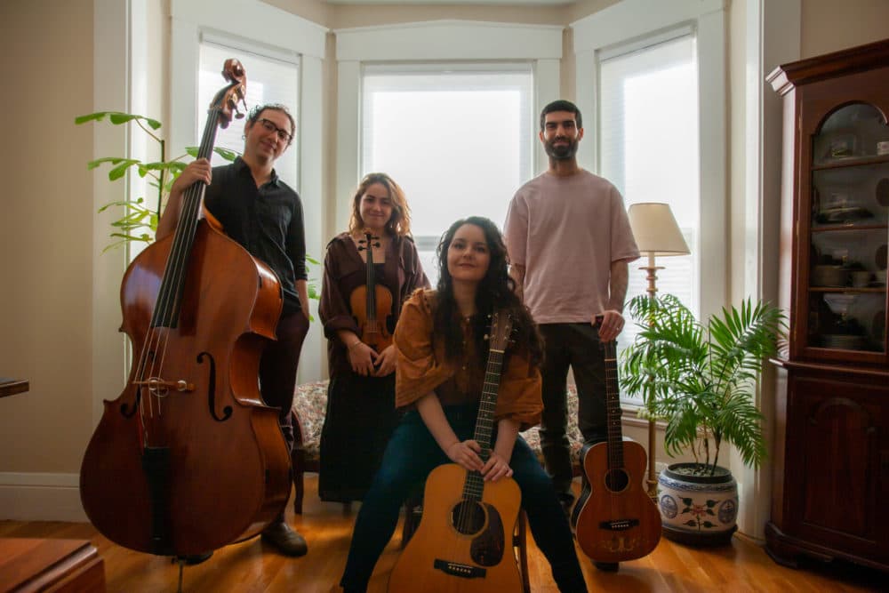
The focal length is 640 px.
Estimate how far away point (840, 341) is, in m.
2.25
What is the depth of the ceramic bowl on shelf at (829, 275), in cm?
230.5
